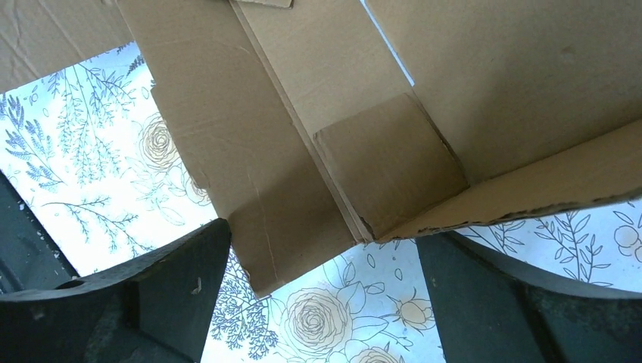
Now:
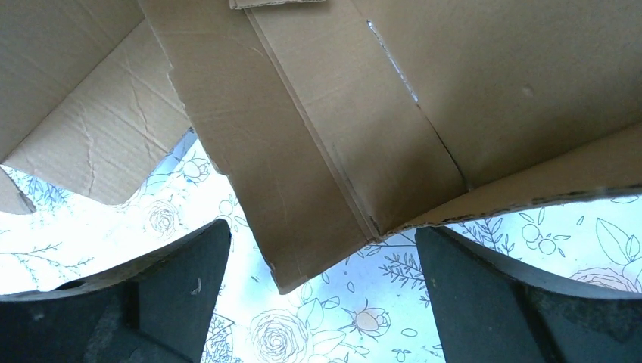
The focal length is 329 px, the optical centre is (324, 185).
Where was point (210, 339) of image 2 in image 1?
[245, 309]
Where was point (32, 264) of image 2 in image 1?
[83, 215]
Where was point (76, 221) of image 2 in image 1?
[121, 178]
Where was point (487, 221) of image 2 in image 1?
[569, 217]
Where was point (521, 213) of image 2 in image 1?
[616, 212]
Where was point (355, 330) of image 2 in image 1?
[399, 320]
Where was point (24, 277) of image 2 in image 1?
[76, 228]
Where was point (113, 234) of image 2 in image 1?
[156, 194]
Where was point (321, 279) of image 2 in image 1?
[366, 262]
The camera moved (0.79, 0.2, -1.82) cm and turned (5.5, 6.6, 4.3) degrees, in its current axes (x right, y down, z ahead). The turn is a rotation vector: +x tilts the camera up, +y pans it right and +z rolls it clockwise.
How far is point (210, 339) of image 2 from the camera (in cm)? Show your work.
Match in image 1: (245, 309)
Lens distortion: small
With the camera's turn undone = (245, 309) rotated by (-5.5, -6.6, -4.3) degrees = (211, 359)
Parallax in y = 359 - 339 = 20 px
Pixels from centre = 359 - 185 = 174 px
Depth = (focal length · move down - pixels from centre · move ahead) / parallax = (329 · 0.2 - 174 · (-1.82)) / 20 = (65.8 - (-316.68)) / 20 = 382.48 / 20 = 19.1 cm
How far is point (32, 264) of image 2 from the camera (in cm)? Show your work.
Match in image 1: (83, 215)
Lens distortion: small
With the camera's turn undone = (83, 215) rotated by (-5.5, -6.6, -4.3) degrees = (19, 274)
Parallax in x = 19 - 32 = -13 px
Pixels from centre = 19 - 324 = -305 px
Depth = (focal length · move right - pixels from centre · move ahead) / parallax = (329 · 0.79 - (-305) · (-1.82)) / (-13) = (259.91 - 555.1) / (-13) = -295.19 / (-13) = 22.7 cm
